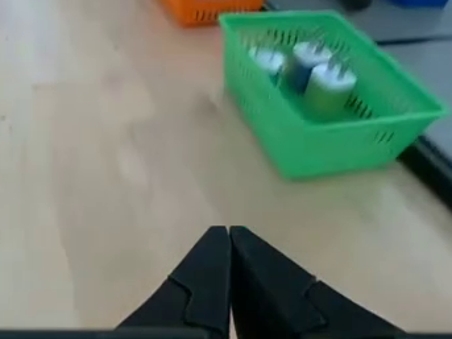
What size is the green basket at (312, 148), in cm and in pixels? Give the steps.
Real span ≈ 13.4 cm
Opposite edges: (234, 98), (419, 83)
Apparent span = √((419 - 234)² + (98 - 83)²) = 186 px
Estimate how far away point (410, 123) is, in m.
0.274
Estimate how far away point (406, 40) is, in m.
2.435
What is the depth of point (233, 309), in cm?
9.0
